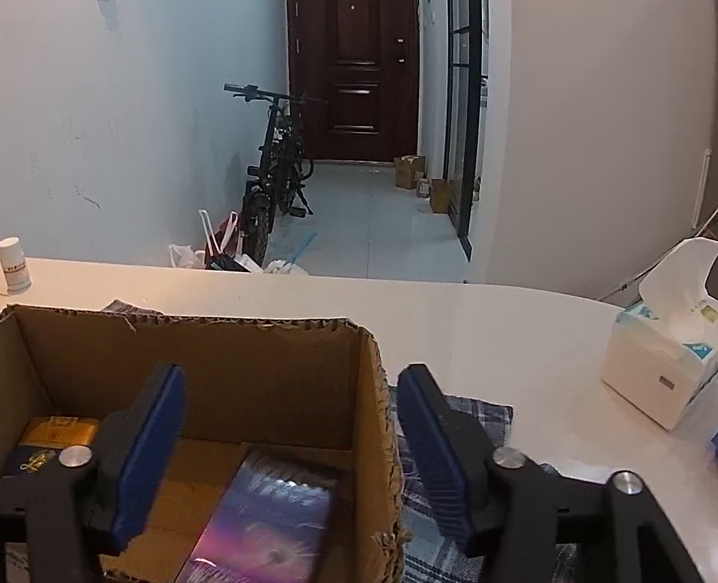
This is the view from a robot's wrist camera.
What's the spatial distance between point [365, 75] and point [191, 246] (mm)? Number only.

2622

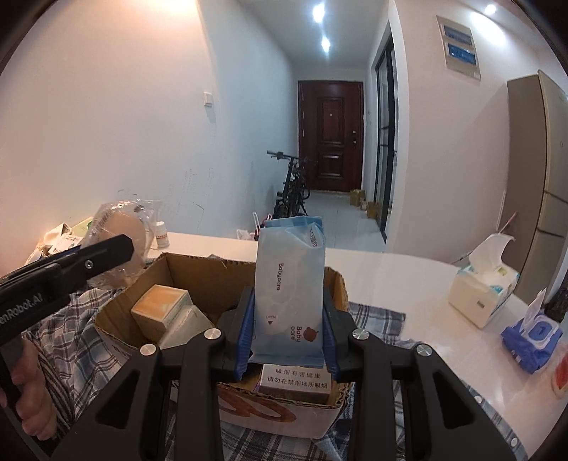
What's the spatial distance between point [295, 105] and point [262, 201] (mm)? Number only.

2172

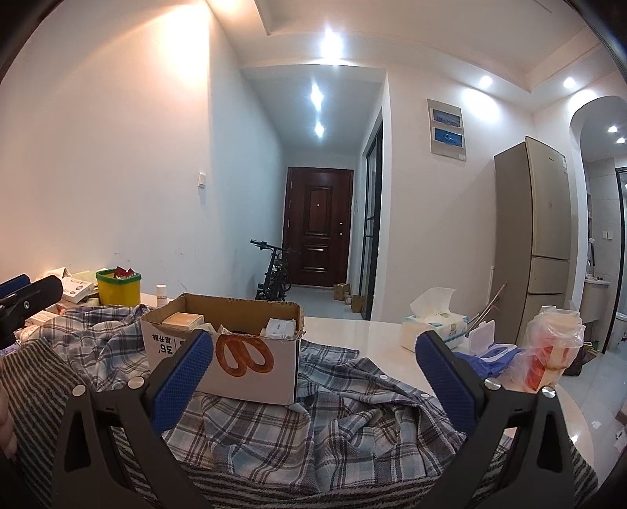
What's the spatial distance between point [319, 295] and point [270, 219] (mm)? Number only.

1428

